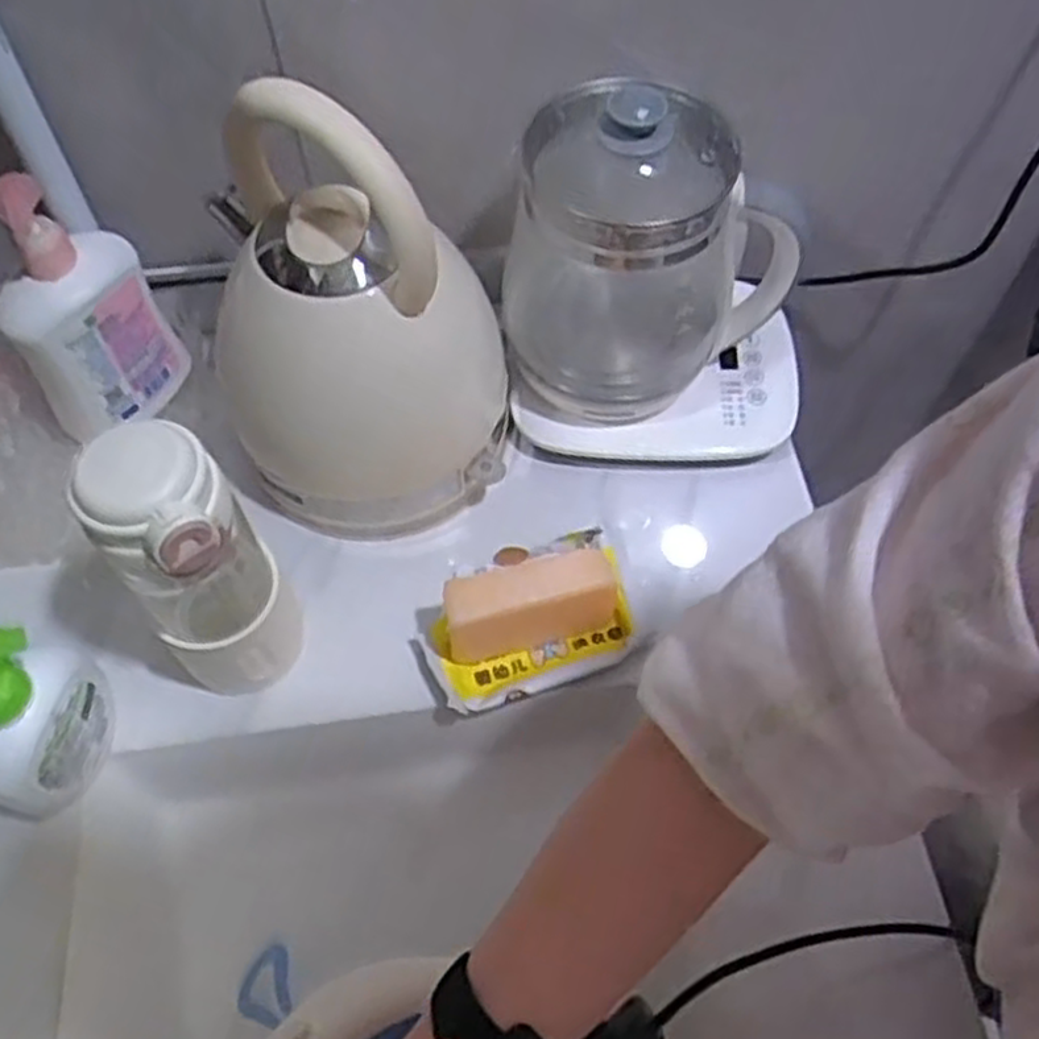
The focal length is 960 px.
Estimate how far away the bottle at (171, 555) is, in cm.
51.8
